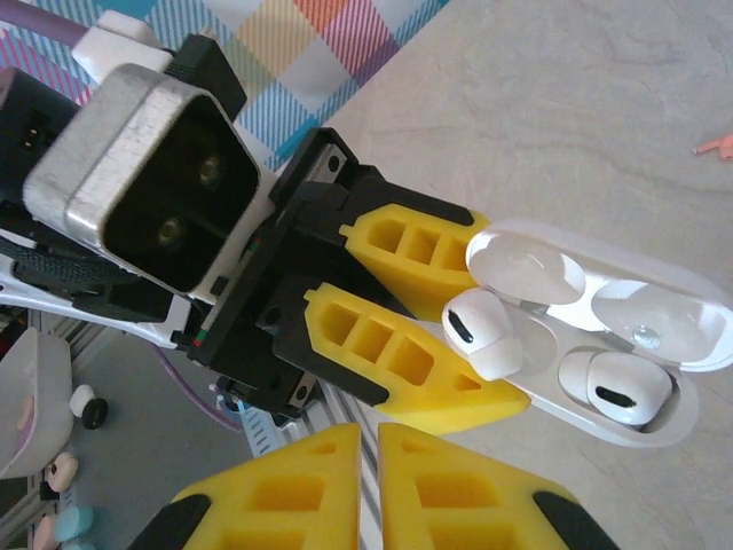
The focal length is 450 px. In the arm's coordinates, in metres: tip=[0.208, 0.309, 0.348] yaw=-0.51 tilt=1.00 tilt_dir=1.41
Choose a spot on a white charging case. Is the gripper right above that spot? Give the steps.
White charging case: at (690, 401)
Where the gripper would land: (568, 478)
Gap right in the image ≈ 0.061 m
Gap up in the image ≈ 0.008 m
Image right, in the arm's axes = (cos(yaw), sin(yaw)) = (cos(-0.51), sin(-0.51)) = (0.873, -0.488)
Image up, in the arm's axes = (-sin(yaw), cos(yaw)) = (0.488, 0.873)
Move = gap right × image right + gap up × image up = 0.061 × (0.873, -0.488) + 0.008 × (0.488, 0.873) = (0.057, -0.023) m
Target = tip + move = (0.208, 0.309) + (0.057, -0.023) = (0.265, 0.286) m
Length of the move = √(0.057² + (-0.023)²) = 0.061 m
Lined up (within 0.02 m)? 0.061 ≥ 0.02, so no
